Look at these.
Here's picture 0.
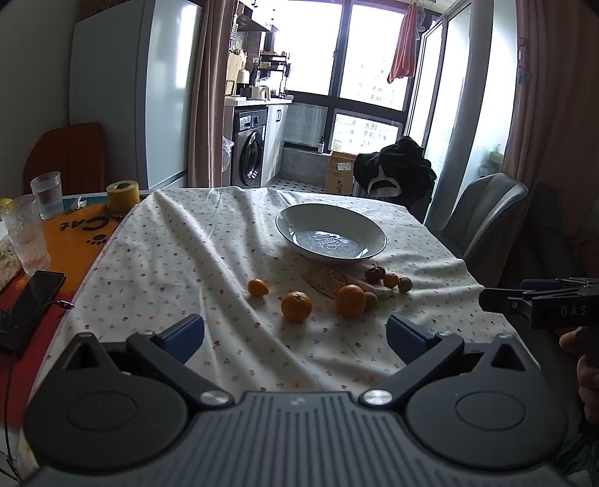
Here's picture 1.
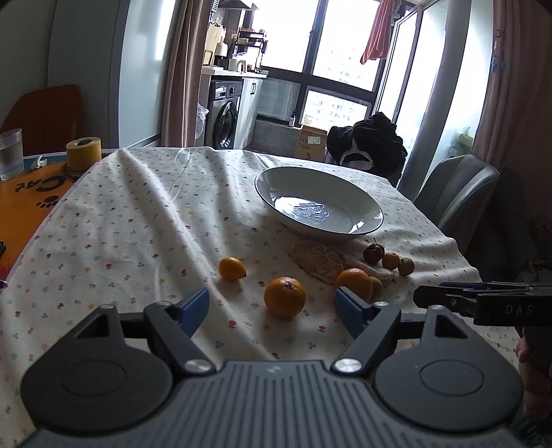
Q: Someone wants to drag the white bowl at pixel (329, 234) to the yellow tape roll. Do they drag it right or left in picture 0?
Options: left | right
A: left
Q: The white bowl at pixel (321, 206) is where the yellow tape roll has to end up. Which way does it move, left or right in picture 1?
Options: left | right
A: right
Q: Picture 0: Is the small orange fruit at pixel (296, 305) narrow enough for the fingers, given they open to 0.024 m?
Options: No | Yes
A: No
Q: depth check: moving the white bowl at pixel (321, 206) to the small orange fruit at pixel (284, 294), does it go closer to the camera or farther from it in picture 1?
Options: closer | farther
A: closer
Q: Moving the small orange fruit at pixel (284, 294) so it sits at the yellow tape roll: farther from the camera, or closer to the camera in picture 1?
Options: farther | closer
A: farther
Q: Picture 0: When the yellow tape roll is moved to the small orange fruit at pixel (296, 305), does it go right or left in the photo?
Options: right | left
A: right
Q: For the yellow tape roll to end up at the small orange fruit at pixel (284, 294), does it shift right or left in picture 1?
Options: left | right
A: right
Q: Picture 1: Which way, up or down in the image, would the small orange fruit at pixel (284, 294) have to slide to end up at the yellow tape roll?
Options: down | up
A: up
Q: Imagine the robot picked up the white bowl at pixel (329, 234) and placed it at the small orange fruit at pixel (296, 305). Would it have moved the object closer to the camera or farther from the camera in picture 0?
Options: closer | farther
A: closer
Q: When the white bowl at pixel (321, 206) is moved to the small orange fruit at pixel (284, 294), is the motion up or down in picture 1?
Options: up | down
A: down
